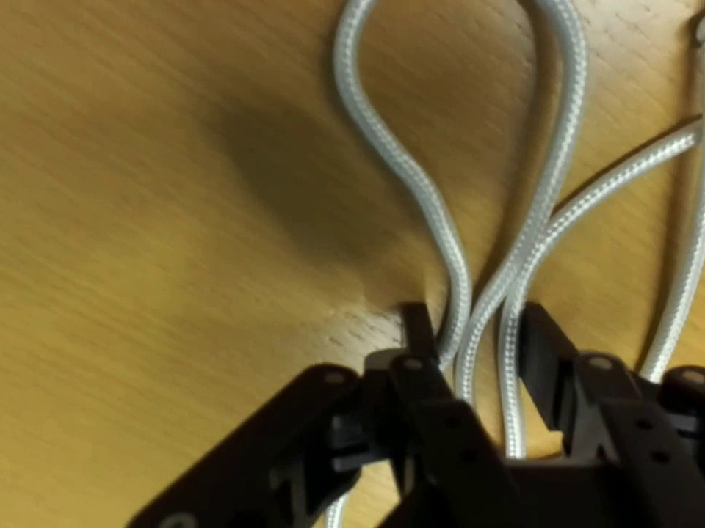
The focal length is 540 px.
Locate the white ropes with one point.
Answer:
(410, 171)

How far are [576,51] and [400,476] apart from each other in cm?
11.3

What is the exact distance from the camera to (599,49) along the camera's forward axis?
139mm

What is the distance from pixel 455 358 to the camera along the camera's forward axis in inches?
6.86

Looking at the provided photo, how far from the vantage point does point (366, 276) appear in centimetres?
16.4

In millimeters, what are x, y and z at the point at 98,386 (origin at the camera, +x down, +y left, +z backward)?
(40, 83, -181)

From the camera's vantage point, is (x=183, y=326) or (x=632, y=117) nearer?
(x=632, y=117)

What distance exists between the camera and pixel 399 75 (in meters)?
0.14

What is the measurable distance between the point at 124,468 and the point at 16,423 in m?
0.04

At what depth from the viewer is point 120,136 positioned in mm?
152

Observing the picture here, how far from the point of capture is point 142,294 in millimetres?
169

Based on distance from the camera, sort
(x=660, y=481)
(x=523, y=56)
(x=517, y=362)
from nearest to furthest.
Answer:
(x=660, y=481), (x=523, y=56), (x=517, y=362)

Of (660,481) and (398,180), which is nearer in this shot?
(660,481)

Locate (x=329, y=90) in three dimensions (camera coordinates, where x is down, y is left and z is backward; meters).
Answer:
(-0.047, 0.006, -0.146)

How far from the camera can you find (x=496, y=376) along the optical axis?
175 millimetres

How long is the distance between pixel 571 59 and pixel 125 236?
13.4cm

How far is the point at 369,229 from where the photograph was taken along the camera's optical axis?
0.16 metres
